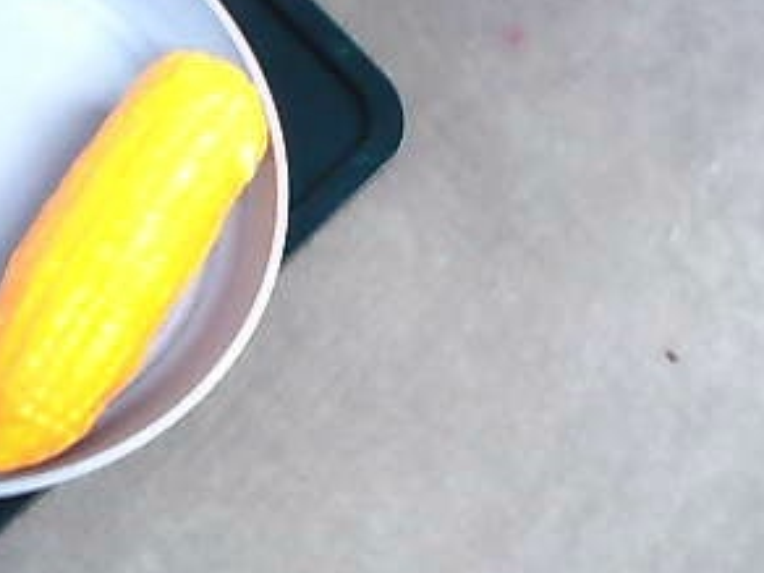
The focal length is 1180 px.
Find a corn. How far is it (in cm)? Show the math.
Location: (126, 231)
Edge pixels: (35, 221), (172, 304)
Size in the image = sqrt((172 - 35)**2 + (304 - 221)**2) = 160 px
Physical size ~ 4.4 cm
Depth = focal length * physical size / size in the image = 1180 * 4.4 / 160 = 32.5 cm
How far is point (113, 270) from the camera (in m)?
0.322
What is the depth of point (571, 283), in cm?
43.2
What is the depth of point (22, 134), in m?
0.373
